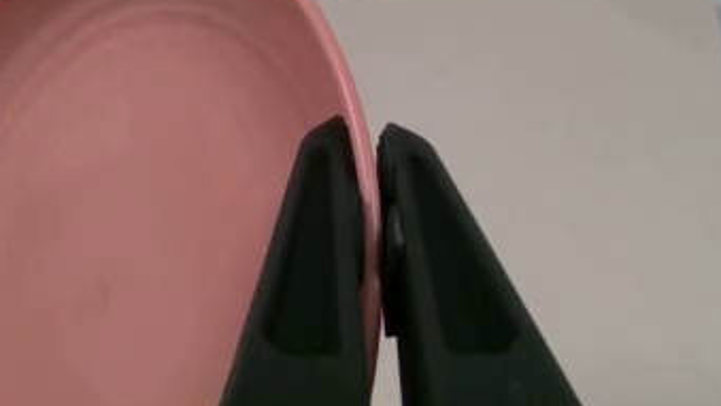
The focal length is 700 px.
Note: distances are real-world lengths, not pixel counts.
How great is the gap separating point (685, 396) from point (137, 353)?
0.991 ft

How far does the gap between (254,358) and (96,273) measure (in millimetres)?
99

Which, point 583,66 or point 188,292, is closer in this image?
point 188,292

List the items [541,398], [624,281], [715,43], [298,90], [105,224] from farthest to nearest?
[715,43] → [624,281] → [105,224] → [298,90] → [541,398]

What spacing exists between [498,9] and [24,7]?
1.890ft

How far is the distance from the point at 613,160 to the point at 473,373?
1.486ft

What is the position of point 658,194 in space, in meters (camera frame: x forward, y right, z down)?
(0.465, 0.192, -0.006)

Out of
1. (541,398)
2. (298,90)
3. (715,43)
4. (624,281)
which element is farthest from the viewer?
(715,43)

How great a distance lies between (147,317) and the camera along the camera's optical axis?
0.153m

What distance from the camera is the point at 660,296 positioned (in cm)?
40.7

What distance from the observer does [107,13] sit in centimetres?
16.4

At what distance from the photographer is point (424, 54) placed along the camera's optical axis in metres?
0.646

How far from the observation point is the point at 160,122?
6.19 inches

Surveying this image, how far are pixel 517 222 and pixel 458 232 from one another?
38.5cm

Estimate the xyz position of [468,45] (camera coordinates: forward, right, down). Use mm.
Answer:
(644, 98, -146)

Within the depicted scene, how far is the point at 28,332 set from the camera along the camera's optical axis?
0.168 meters

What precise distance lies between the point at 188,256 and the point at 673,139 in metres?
0.440

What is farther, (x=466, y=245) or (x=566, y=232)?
(x=566, y=232)

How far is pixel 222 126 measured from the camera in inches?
5.81

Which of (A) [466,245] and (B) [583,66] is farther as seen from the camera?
(B) [583,66]

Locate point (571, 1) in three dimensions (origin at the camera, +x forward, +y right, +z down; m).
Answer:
(0.669, 0.200, -0.194)

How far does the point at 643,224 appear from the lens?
44.9 centimetres

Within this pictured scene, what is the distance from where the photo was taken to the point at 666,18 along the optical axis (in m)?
0.617
